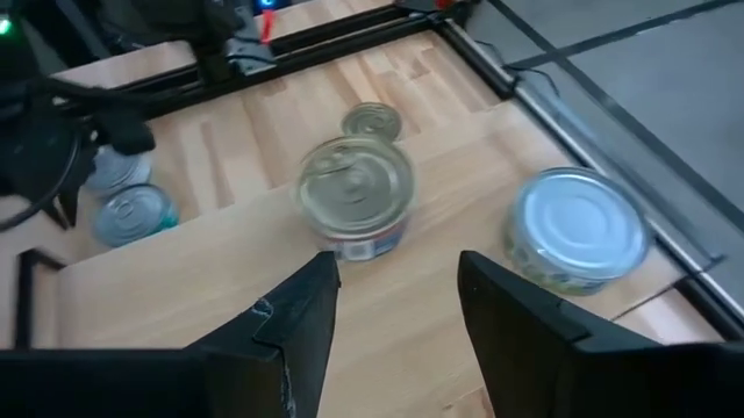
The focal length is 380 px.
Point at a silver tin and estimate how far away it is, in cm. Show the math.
Location: (137, 213)
Edges: (94, 228), (170, 199)
Size in the image = √((170 − 94)² + (228 − 199)²) = 81 px
Real size ≈ 9.4 cm
Depth = focal length × real size ÷ size in the image = 380 × 9.4 ÷ 81 = 44.1 cm
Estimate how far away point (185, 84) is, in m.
0.595
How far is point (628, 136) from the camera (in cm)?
161.6
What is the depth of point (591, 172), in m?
0.268
